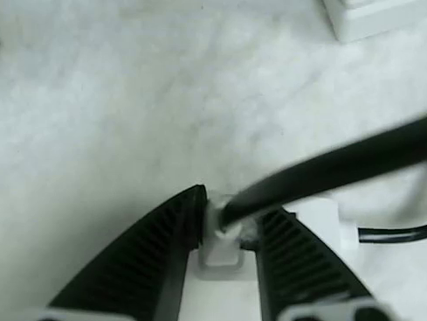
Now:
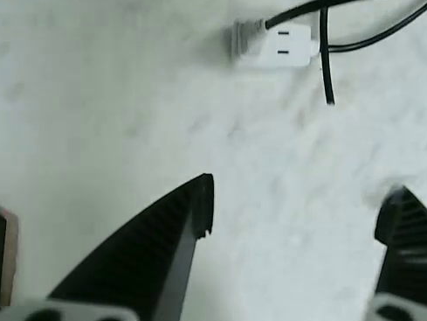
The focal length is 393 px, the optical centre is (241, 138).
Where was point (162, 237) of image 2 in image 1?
on the gripper
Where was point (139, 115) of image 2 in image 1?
hidden
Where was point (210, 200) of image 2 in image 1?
on the gripper
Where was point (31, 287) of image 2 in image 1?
out of view
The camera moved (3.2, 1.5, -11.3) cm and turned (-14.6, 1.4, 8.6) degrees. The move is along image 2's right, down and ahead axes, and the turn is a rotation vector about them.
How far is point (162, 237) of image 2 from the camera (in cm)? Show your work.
Same point in image 1: it moves with the camera, so can't triangulate
Estimated depth ≈ 10.1 cm
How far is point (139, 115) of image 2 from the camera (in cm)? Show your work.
Same point in image 1: hidden, so can't triangulate
Estimated depth ≈ 25.5 cm
